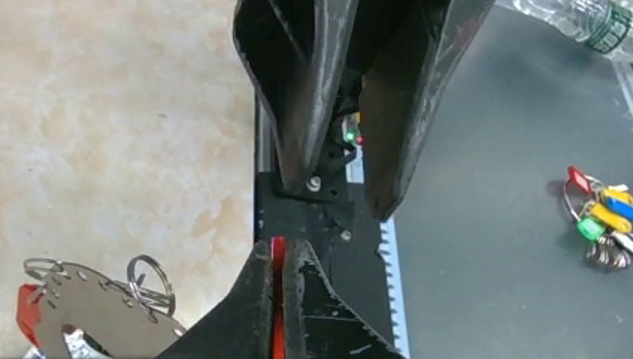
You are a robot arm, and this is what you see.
Measured from the camera, the farther of the spot at pixel 551,35 and the spot at pixel 45,335 is the spot at pixel 551,35.
Checking the spot at pixel 624,136 against the spot at pixel 90,344, the one with less depth is the spot at pixel 90,344.
The estimated depth of the spot at pixel 562,20 from the camera is 87.6 centimeters.
From the viewpoint of this photo, the spot at pixel 29,129 is 49.4 centimeters away.
The camera is separated from the spot at pixel 469,317 by 57.4 centimeters.
